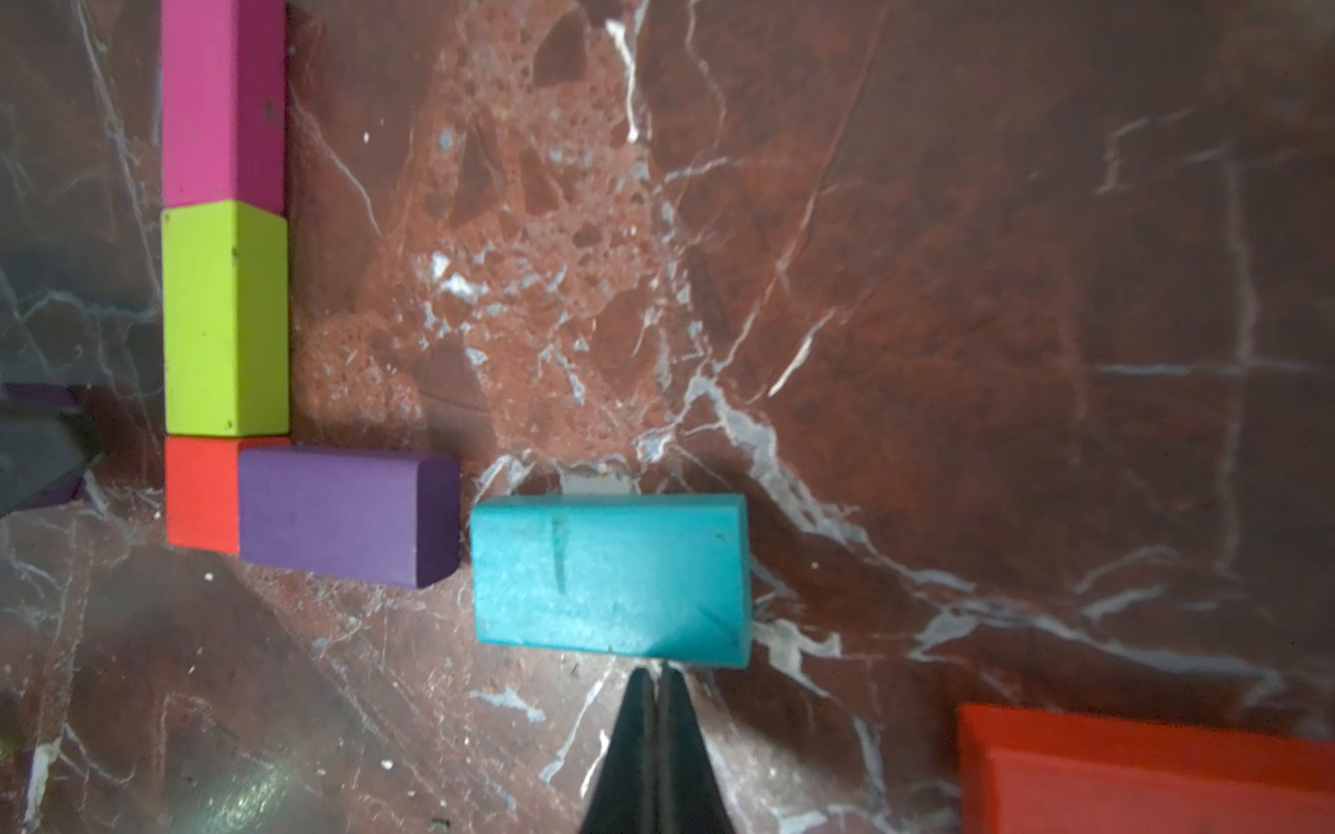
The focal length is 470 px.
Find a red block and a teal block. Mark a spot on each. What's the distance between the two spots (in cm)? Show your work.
Red block: at (201, 459), depth ≈ 13.1 cm
Teal block: at (614, 575), depth ≈ 9.5 cm
Difference in the image plane ≈ 12.0 cm
Depth difference = 13.1 - 9.5 = 3.6 cm
Straight-line distance = √(difference in the image plane² + depth difference²) = √(12.0² + 3.6²) = 12.5 cm
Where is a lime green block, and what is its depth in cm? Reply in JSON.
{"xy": [224, 241], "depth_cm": 12.6}
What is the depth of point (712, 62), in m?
0.10
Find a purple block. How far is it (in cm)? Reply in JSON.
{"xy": [345, 513], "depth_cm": 11.6}
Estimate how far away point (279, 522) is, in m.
0.12
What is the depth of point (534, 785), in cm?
11.9
